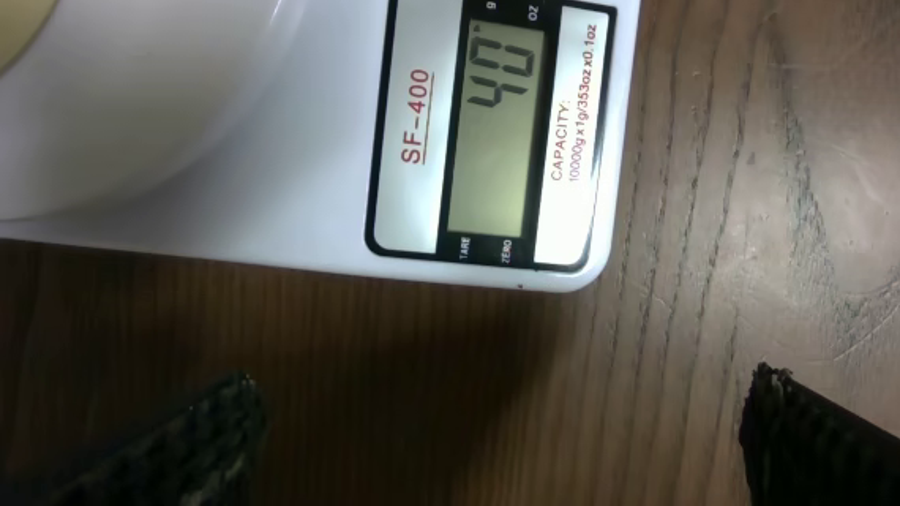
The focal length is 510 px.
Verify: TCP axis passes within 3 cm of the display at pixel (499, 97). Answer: No.
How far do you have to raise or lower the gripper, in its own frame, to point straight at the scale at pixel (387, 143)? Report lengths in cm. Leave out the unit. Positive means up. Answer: 3.5
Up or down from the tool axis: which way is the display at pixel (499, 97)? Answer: up
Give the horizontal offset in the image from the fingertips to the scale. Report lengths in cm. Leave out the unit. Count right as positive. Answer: -2.8
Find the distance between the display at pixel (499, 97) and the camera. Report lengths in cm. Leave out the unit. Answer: 12.7
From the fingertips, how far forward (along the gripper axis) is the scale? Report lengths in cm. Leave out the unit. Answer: 4.8
